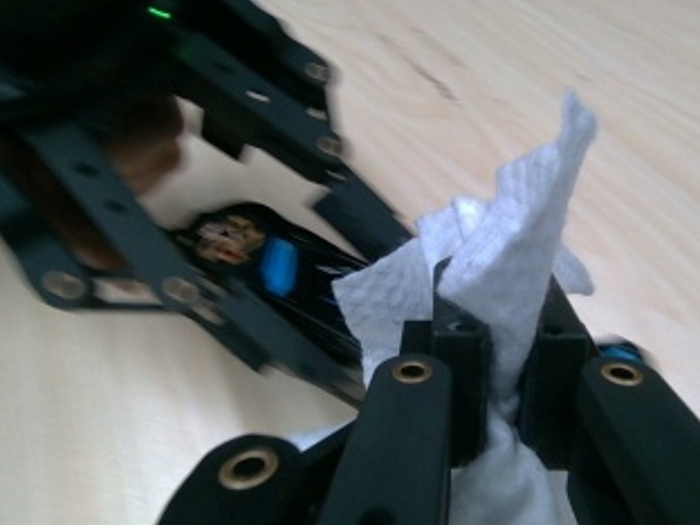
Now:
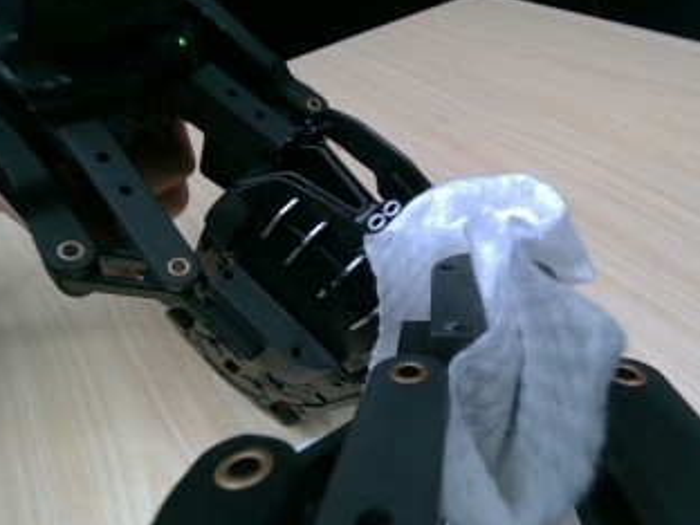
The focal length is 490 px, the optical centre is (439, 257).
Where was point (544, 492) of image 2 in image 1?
moved
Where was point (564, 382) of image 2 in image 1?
moved
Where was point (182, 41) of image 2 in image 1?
moved
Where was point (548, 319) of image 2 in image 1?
moved
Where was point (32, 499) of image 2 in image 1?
out of view
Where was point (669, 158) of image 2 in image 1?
out of view
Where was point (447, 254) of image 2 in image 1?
moved
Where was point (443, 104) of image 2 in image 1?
[582, 58]
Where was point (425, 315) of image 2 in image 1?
moved
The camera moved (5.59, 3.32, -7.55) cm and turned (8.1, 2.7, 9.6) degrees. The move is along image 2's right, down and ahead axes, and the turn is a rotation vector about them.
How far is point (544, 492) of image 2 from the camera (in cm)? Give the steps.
Same point in image 1: it moved, so can't triangulate
Depth ≈ 6.5 cm
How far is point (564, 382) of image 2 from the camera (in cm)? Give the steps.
Same point in image 1: it moved, so can't triangulate
Depth ≈ 7.0 cm
